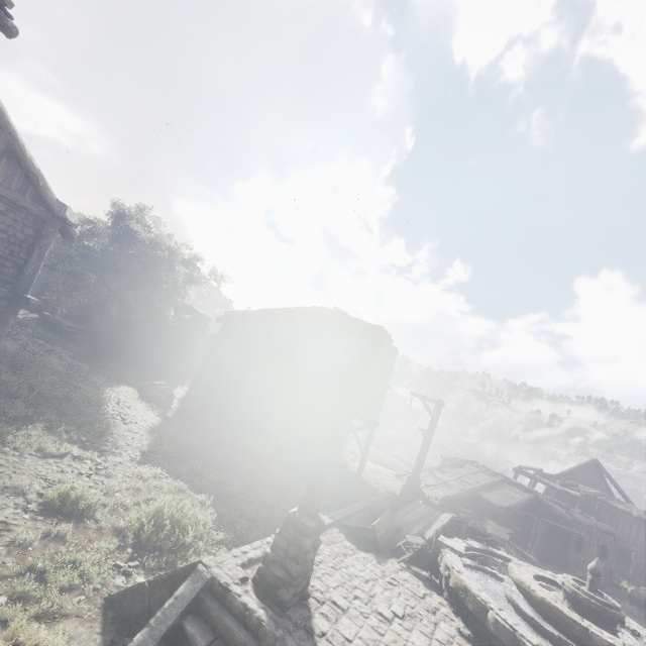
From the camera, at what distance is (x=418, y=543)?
8.62m

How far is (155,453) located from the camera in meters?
12.6

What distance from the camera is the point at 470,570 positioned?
8227 mm

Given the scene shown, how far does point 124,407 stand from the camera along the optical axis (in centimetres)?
1539

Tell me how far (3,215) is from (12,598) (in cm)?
1012

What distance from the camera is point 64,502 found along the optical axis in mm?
7562

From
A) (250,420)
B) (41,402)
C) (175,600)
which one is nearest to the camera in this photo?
(175,600)

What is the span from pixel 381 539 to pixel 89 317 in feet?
106

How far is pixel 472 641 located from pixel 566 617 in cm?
196

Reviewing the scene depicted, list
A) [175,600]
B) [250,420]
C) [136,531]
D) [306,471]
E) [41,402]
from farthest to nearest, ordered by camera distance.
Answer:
[250,420], [306,471], [41,402], [136,531], [175,600]

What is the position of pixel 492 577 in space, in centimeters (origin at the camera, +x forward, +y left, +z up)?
(837, -438, -660)

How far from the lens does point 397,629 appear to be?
565 cm

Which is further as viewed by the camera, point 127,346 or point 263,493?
point 127,346

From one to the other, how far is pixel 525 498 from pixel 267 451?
17743 millimetres

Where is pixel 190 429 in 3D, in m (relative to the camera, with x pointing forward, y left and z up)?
(16.55, 6.80, -5.46)

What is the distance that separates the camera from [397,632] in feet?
18.3

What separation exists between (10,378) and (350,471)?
19.2 meters

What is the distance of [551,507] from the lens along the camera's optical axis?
20.9 meters

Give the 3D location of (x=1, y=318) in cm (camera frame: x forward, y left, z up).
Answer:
(1062, 1058, 15)

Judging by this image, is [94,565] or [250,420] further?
[250,420]

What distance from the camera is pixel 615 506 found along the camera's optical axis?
27609mm

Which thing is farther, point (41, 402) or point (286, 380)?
point (286, 380)

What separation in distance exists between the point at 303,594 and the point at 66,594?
4071mm
